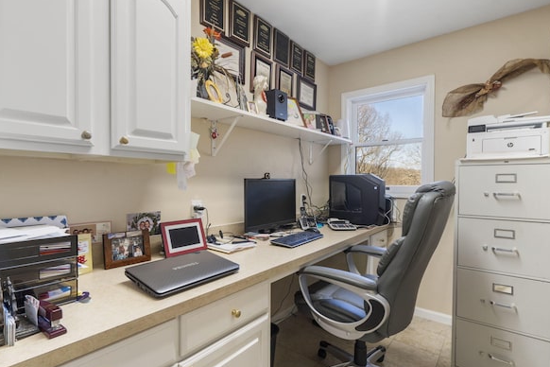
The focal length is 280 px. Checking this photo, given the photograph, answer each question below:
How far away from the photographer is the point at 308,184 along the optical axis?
2841 millimetres

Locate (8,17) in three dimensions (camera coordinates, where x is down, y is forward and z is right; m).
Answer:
(-0.49, 0.81, -0.78)

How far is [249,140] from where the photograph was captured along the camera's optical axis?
2.16m

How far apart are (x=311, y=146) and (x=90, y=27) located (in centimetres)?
214

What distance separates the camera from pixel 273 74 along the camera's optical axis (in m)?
2.38

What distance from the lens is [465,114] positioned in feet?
7.83

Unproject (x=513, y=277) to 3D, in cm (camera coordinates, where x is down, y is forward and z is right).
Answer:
(54, 167, 138)

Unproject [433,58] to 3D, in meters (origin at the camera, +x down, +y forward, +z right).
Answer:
(-1.11, 2.53, 1.40)

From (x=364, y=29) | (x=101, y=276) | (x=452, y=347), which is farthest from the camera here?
(x=364, y=29)

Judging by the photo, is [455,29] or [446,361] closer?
[446,361]

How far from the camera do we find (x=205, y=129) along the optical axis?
1811 millimetres

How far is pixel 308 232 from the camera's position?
6.79ft

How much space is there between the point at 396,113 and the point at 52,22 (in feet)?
9.00

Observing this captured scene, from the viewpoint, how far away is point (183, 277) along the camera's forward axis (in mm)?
1022

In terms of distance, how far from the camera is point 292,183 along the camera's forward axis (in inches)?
91.1

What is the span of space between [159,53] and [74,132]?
485 millimetres

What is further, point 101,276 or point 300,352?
point 300,352

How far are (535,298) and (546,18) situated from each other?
1.96 meters

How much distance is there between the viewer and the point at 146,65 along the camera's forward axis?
1.14 metres

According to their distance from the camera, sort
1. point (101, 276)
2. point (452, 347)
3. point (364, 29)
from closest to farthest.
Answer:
point (101, 276) < point (452, 347) < point (364, 29)

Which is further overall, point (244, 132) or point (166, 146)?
point (244, 132)

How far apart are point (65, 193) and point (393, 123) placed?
2.75 meters

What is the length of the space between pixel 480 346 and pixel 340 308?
1.02 m
